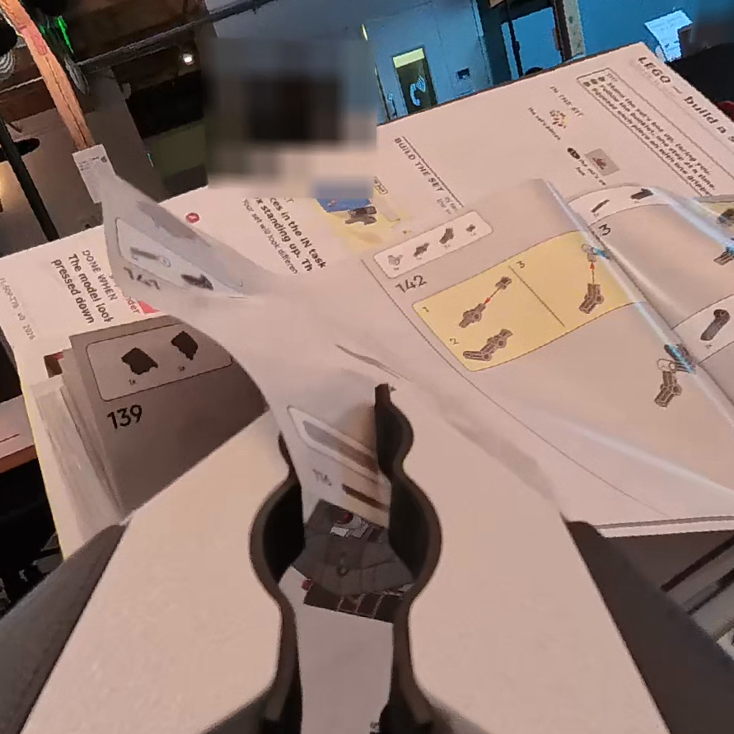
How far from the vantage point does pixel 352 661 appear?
0.21m

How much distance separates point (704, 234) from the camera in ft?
1.04

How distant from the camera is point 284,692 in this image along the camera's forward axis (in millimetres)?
66

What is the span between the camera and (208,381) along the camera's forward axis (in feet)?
0.83

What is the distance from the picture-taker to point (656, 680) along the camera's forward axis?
0.224ft

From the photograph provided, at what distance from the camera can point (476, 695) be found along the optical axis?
6.6 cm

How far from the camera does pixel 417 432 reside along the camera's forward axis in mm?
114

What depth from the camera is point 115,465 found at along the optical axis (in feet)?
0.76
